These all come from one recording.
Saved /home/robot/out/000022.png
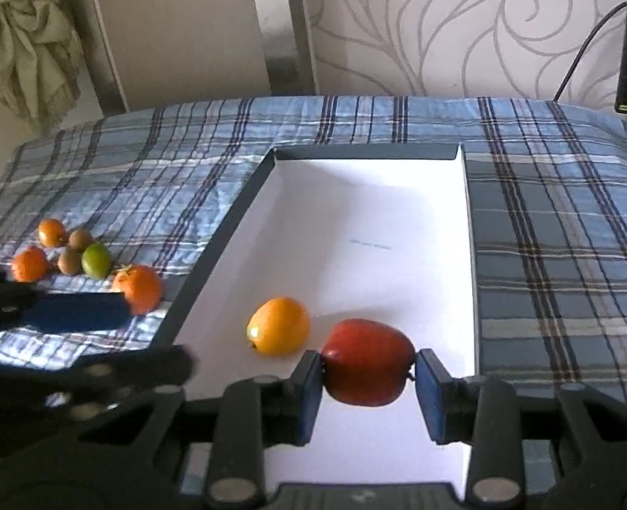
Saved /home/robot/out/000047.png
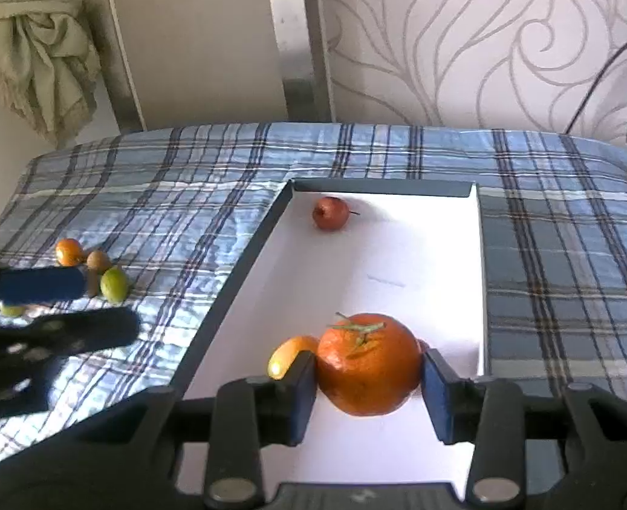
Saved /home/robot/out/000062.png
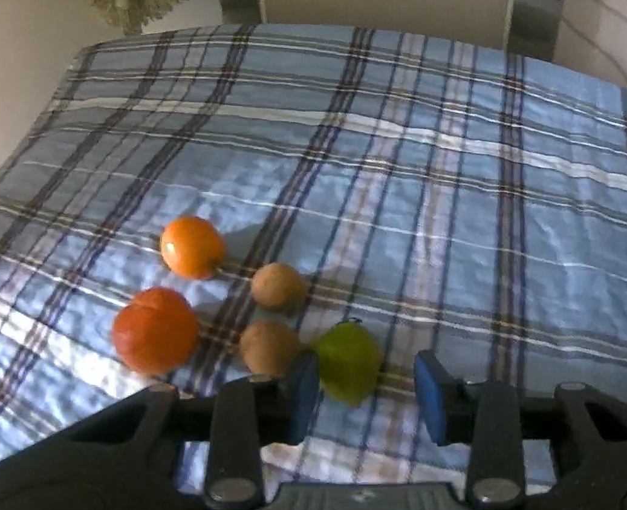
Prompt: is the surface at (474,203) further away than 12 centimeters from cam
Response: yes

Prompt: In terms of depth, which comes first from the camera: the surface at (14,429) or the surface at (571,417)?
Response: surface at (571,417)

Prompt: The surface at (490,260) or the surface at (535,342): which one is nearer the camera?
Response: surface at (535,342)

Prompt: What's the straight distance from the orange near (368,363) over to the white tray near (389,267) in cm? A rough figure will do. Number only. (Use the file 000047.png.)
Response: 23

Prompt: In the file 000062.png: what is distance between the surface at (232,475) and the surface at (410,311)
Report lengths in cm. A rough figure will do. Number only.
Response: 16

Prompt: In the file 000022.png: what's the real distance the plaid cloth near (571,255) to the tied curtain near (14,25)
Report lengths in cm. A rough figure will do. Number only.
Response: 82

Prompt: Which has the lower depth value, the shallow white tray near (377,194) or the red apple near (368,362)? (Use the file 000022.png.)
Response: red apple

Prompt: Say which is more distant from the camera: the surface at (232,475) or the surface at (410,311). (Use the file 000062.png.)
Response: surface at (410,311)

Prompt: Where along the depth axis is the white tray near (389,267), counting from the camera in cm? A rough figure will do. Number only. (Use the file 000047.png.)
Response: 36

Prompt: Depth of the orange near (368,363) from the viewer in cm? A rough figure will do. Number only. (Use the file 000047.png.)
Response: 13

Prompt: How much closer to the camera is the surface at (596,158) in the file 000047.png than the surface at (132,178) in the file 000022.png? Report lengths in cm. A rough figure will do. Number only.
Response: 7

